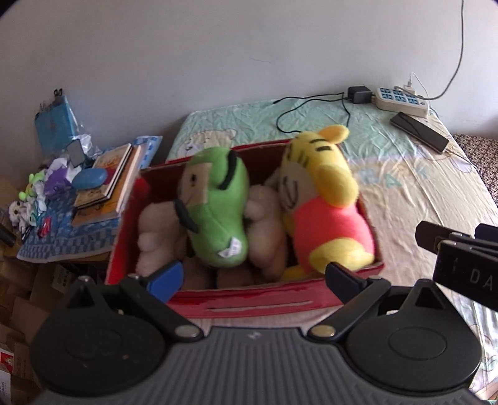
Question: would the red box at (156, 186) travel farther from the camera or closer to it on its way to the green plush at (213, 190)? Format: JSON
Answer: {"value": "closer"}

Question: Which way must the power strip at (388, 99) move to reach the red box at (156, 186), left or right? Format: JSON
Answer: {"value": "left"}

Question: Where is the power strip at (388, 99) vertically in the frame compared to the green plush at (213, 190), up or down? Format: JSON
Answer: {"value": "up"}

